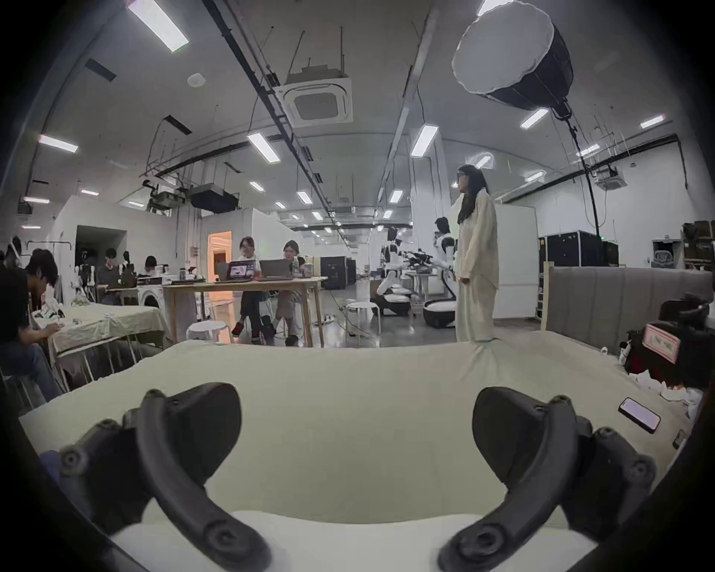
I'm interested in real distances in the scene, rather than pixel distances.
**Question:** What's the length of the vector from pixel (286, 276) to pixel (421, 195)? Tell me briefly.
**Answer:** Between pixel (286, 276) and pixel (421, 195), the distance is 16.2 ft.

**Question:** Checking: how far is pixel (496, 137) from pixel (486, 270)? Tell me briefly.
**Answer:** As the crow flies, pixel (496, 137) to pixel (486, 270) is 21.3 ft.

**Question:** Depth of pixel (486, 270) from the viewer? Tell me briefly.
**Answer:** Looking through the camera, pixel (486, 270) is about 3.8 ft away.

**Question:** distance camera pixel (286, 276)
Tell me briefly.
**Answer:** The distance between the lens and pixel (286, 276) is 6.4 ft.

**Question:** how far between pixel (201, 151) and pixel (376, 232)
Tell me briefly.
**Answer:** From pixel (201, 151) to pixel (376, 232) it is 21.0 ft.

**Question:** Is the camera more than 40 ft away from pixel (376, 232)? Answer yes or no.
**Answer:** No.

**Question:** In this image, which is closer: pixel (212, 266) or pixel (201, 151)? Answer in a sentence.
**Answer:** Between pixel (212, 266) and pixel (201, 151), the one that comes first in depth is pixel (201, 151).

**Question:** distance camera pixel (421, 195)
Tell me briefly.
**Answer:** Pixel (421, 195) has a depth from the camera of 17.9 ft.

